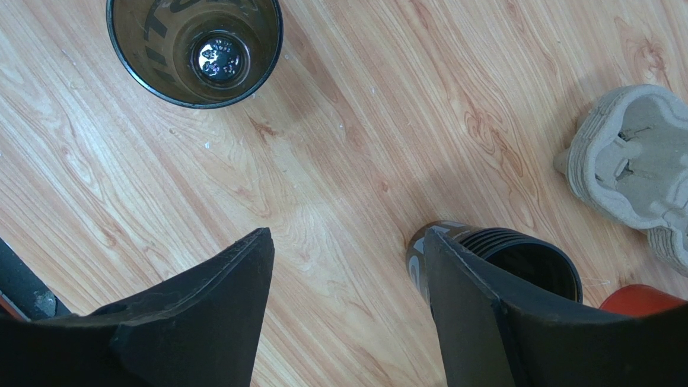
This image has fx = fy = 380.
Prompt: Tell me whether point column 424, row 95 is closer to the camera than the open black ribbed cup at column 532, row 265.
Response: nope

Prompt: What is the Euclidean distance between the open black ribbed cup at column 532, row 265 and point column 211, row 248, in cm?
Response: approximately 23.9 cm

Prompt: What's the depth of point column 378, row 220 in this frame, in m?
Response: approximately 0.334 m

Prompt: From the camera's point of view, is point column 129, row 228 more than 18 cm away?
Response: yep

